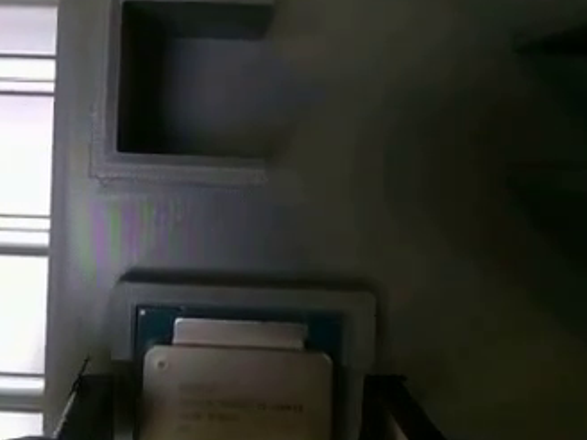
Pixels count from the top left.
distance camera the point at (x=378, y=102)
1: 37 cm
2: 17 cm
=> 2
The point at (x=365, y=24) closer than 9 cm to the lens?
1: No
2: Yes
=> 1
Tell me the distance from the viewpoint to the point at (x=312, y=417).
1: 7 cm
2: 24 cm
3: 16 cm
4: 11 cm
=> 3
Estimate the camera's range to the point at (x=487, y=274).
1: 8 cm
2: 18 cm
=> 2
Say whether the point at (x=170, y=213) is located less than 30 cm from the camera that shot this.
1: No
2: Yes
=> 2
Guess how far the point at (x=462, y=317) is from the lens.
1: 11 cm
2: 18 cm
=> 2
